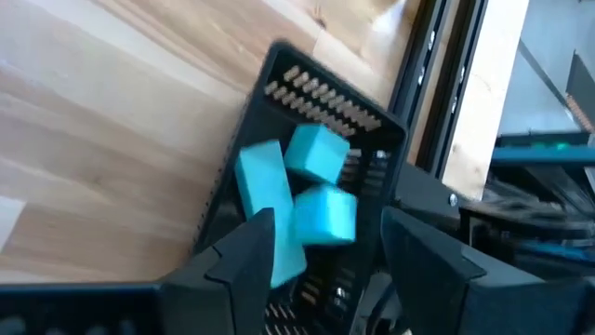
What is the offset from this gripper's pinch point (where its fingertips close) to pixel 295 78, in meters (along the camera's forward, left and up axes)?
(0.067, 0.015, 0.071)

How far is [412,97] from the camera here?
0.864 ft

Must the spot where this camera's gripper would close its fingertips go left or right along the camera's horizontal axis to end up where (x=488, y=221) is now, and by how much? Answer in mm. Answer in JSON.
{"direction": "right", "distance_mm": 87}

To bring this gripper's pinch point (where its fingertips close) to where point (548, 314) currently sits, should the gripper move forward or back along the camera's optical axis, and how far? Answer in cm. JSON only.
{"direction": "back", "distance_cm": 6.7}

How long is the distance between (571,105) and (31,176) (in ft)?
12.01

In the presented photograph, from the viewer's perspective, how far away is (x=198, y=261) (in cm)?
6.6

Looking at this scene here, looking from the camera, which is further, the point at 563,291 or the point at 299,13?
the point at 299,13

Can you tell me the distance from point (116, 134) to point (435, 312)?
0.17 metres

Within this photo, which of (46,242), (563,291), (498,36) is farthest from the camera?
(498,36)

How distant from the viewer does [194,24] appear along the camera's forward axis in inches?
7.18

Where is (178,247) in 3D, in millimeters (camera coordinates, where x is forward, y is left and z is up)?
(184, 77, -48)

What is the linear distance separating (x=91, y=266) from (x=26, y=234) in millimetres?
33

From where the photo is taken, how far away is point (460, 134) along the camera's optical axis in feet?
1.11

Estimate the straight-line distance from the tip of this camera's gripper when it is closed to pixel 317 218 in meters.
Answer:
0.09

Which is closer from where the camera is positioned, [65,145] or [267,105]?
[65,145]

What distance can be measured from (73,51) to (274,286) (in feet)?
0.58

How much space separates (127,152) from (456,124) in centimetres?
28.9

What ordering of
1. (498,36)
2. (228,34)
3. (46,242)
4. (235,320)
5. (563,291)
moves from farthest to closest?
(498,36), (228,34), (46,242), (235,320), (563,291)

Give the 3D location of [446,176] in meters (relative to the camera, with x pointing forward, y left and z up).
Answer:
(0.327, -0.156, -0.008)

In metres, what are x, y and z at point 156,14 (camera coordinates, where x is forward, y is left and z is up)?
(0.171, 0.084, 0.089)

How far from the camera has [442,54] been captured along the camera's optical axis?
1.015 ft

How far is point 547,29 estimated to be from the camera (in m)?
2.48

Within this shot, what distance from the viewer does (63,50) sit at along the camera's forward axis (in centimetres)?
15.0

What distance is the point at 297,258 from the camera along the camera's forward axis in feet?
0.68

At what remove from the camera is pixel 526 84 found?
230.4cm

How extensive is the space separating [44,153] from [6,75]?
38mm
